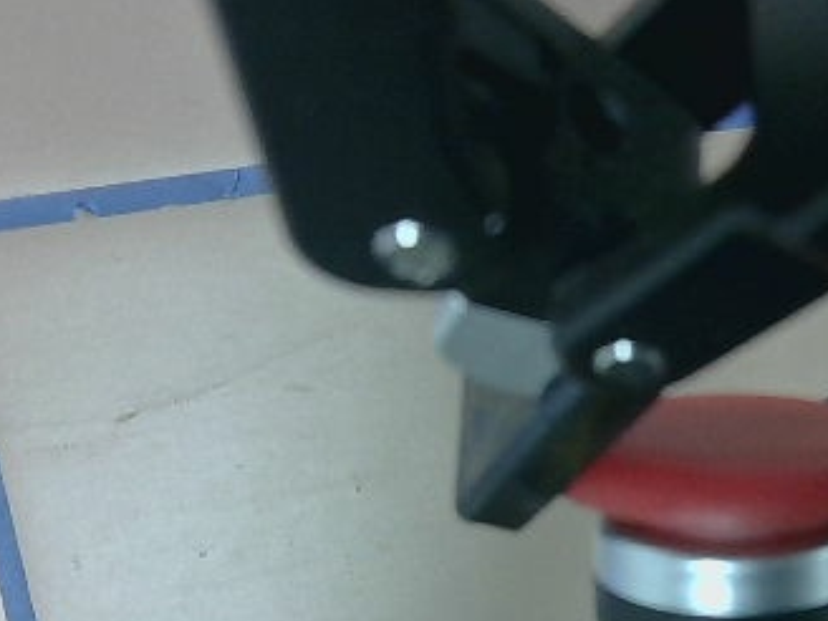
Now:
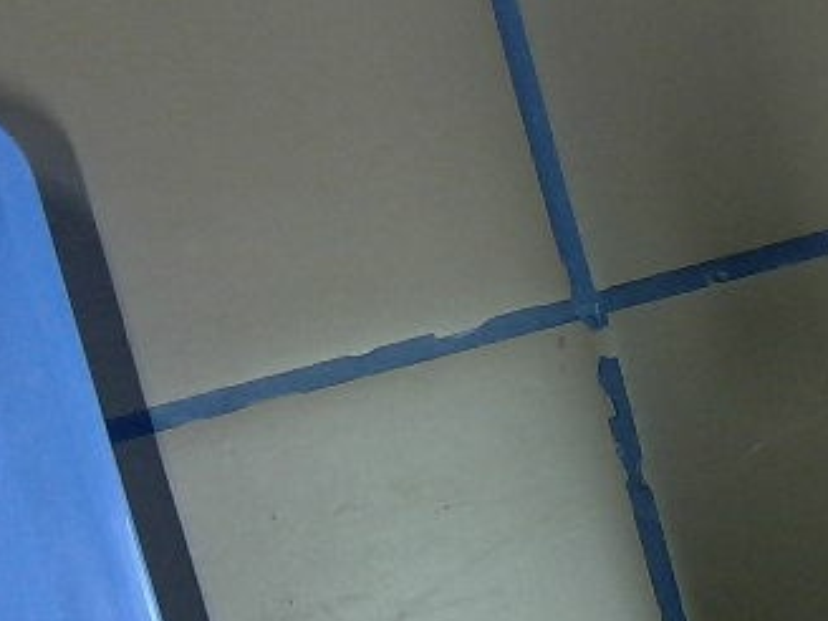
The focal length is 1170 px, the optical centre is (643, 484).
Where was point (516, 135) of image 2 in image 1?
out of view
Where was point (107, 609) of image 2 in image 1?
out of view
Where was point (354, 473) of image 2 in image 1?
out of view
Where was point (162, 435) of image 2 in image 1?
out of view
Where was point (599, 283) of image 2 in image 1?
out of view
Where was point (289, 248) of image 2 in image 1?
out of view
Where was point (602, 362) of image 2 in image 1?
out of view
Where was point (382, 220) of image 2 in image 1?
out of view
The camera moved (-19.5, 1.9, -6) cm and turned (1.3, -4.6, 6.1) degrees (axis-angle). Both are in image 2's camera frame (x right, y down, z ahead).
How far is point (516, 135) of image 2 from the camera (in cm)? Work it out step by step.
In image 1: out of view, so can't triangulate
Depth by eye ≈ 46.3 cm
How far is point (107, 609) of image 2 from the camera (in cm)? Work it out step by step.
In image 1: out of view, so can't triangulate
Depth by eye ≈ 47.7 cm
